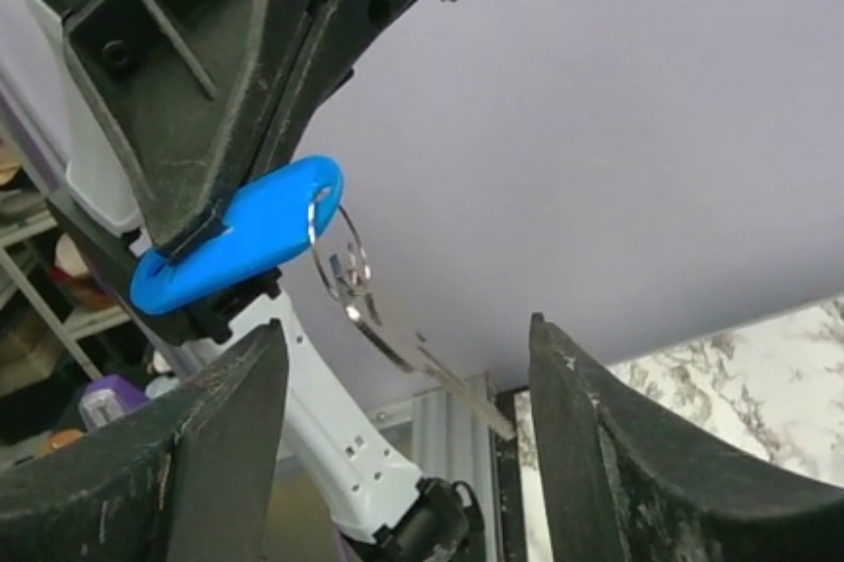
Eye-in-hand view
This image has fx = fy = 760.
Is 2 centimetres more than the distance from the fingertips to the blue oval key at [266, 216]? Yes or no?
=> no
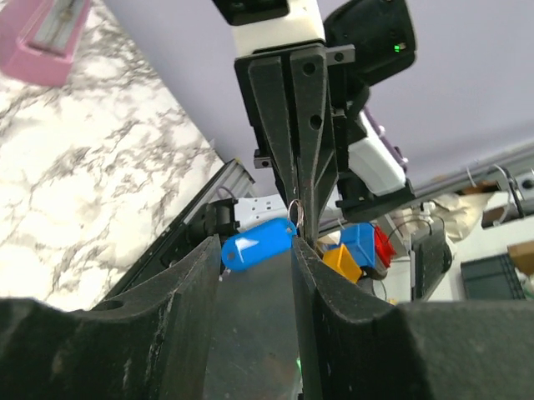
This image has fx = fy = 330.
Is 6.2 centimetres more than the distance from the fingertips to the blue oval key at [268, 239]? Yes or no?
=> yes
